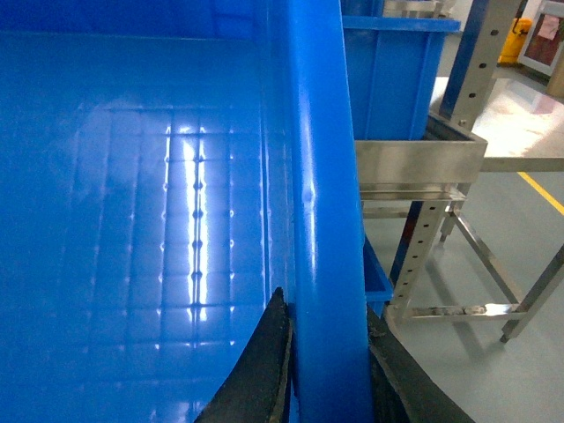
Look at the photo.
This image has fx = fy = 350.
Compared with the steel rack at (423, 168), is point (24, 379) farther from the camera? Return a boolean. false
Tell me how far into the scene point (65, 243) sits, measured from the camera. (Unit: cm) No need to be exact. roughly 23 centimeters
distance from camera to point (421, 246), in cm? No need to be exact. roughly 80 centimeters
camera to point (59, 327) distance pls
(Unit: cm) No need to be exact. roughly 22 centimeters
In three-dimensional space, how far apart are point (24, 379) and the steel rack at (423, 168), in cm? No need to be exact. roughly 55 centimeters
